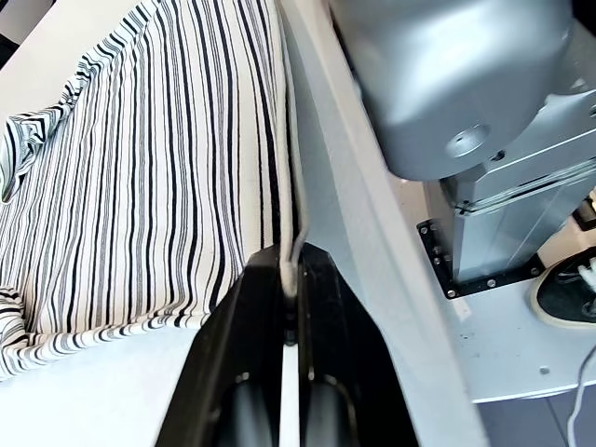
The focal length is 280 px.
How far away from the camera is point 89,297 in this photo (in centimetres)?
19.5

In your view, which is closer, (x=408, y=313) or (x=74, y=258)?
(x=408, y=313)

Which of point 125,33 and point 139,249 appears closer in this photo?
point 139,249

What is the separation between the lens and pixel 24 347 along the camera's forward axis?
20.0 centimetres

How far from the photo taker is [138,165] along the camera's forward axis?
21.1 cm

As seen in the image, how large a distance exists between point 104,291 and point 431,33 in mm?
224

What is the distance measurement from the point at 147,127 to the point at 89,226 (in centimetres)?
8.8

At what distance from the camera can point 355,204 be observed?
12.7 cm

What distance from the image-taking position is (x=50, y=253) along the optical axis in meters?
0.230

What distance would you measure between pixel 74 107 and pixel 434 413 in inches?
16.82

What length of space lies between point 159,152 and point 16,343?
0.577 ft

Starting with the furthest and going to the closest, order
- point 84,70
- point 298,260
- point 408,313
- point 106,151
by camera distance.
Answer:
point 84,70
point 106,151
point 408,313
point 298,260

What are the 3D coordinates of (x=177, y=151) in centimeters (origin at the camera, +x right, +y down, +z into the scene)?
(-8.3, -6.0, 19.2)

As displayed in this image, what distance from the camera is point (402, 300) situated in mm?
109

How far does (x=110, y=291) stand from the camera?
0.187 m

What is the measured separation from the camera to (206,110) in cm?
18.5

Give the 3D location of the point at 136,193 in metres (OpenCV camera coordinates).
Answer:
(-0.117, -0.034, 0.202)

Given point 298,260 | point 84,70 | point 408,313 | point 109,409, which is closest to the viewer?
point 298,260

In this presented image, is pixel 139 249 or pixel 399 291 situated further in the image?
pixel 139 249

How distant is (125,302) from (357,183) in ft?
0.521

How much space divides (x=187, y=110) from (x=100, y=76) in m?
0.193

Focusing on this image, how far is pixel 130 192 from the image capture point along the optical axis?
20.5cm

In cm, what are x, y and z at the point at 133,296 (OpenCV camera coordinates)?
(-10.3, 3.5, 17.6)
